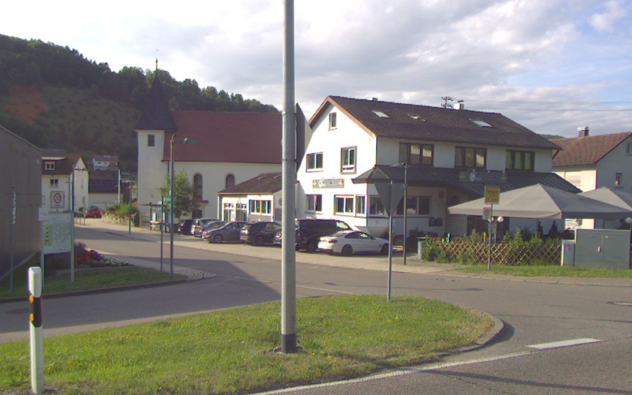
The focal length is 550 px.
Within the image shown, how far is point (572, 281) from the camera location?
18319mm

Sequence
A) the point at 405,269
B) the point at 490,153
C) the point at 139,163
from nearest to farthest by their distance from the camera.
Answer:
the point at 405,269, the point at 490,153, the point at 139,163

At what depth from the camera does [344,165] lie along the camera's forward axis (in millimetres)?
38421

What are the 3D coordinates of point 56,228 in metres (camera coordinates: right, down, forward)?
(-8.58, 0.97, 17.35)

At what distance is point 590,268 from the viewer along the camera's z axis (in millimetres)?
21465

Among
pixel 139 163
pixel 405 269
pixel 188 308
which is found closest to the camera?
pixel 188 308

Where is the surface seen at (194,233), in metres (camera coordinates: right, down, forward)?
(-10.01, 2.86, 44.53)

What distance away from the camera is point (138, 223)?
55239 mm

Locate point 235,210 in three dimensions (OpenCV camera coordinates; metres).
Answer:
(-7.48, 1.17, 50.55)

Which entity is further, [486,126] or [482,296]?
[486,126]

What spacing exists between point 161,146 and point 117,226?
58.1ft

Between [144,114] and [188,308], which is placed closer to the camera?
[188,308]

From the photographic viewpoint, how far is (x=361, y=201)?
34634 millimetres

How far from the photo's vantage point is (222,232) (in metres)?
40.2

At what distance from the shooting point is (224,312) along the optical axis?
11094 millimetres

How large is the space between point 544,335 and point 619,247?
17.6 meters

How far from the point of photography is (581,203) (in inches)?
1075

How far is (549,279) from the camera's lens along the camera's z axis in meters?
18.8

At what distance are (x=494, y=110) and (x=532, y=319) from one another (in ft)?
133

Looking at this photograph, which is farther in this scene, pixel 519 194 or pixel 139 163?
pixel 139 163

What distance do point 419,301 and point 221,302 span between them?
4841 millimetres

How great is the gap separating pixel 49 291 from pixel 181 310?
20.8 ft

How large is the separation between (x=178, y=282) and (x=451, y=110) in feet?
107
